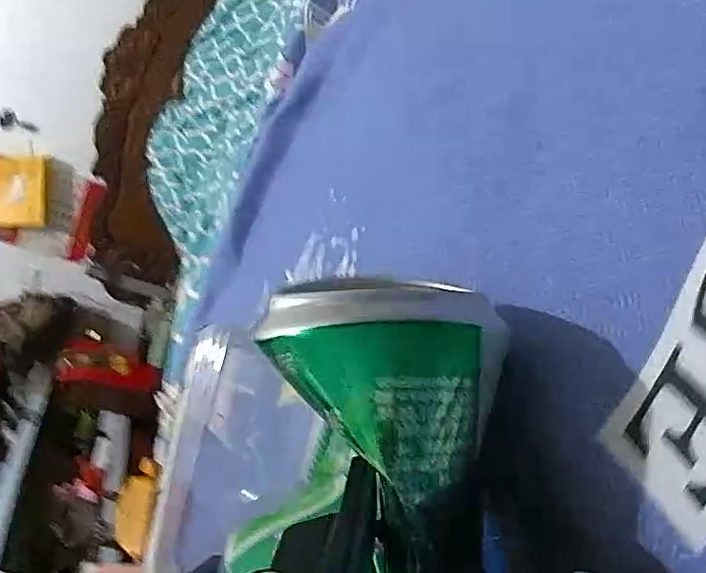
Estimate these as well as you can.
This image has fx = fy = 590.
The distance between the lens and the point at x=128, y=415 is 2.273 meters.
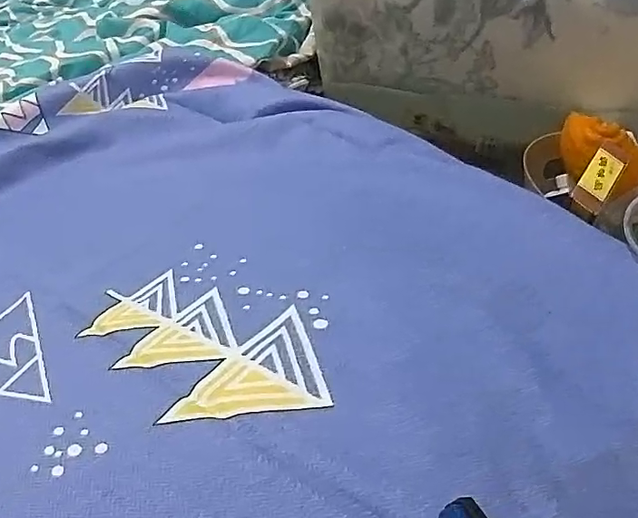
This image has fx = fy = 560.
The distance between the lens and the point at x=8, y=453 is 0.219 meters.
